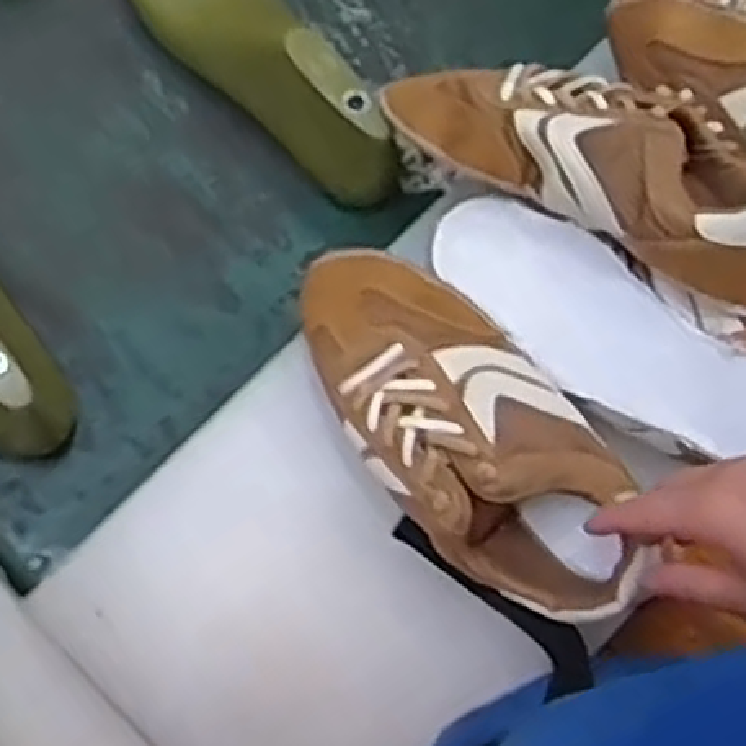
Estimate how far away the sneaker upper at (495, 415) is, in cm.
59.6
